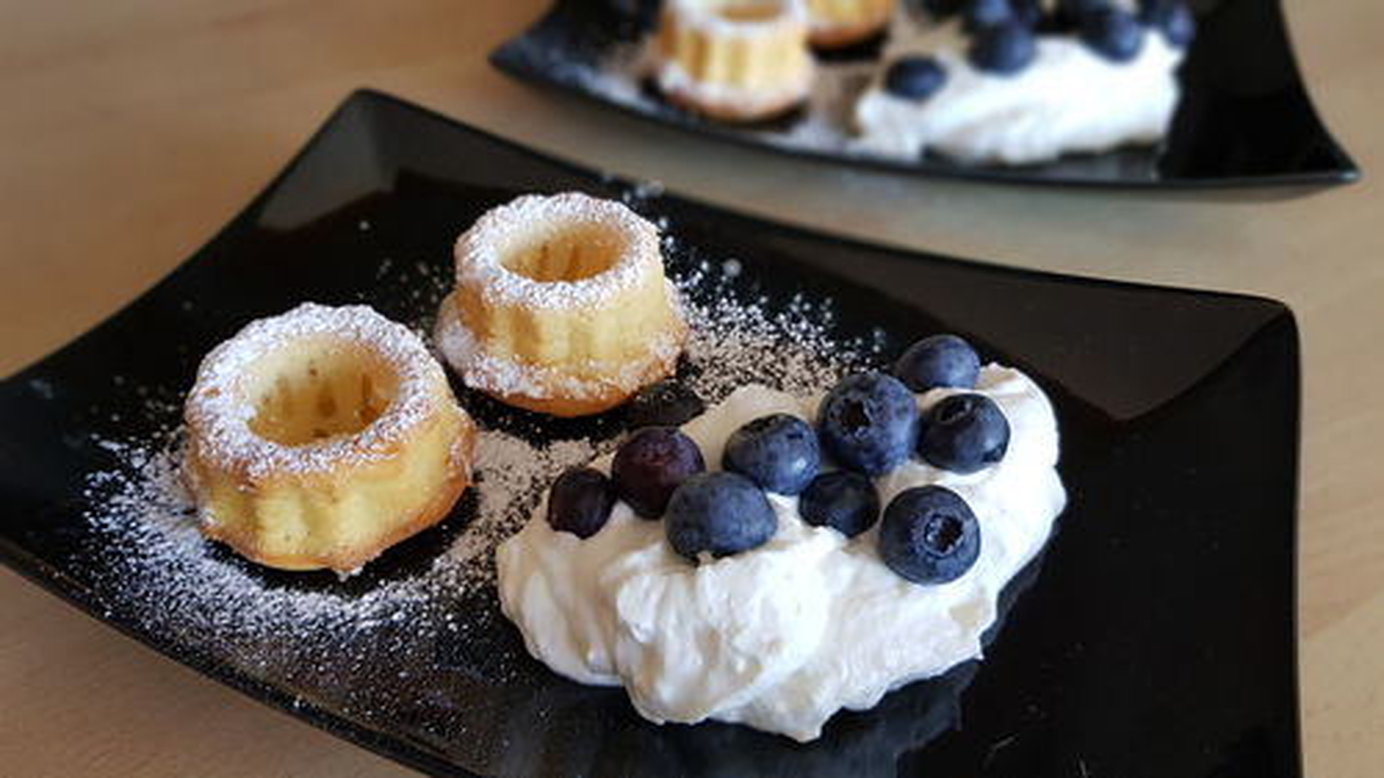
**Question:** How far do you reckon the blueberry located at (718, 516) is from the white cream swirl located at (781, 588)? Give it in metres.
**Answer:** 0.015 m.

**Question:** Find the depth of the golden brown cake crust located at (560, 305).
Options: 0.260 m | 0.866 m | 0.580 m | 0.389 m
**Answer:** 0.389 m

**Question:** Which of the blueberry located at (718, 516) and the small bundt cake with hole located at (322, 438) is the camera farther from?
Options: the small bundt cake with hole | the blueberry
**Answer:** the small bundt cake with hole

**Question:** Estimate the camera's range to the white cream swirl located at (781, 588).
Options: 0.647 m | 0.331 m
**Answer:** 0.331 m

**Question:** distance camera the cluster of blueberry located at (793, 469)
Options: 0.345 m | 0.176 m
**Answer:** 0.345 m

